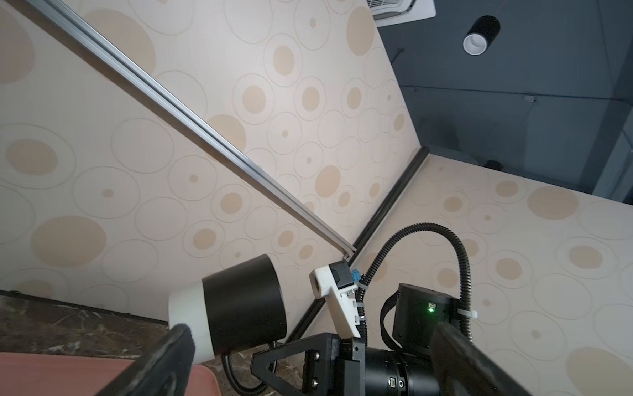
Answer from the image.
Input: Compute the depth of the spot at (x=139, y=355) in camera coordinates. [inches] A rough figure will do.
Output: 18 in
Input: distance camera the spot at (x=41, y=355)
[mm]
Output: 346 mm
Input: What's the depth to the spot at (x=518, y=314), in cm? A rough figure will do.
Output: 64 cm
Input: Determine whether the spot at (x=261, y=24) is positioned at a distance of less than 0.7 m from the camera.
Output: Yes
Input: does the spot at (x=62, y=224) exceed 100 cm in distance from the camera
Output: No
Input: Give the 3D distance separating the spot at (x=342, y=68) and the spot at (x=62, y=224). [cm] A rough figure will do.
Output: 71 cm
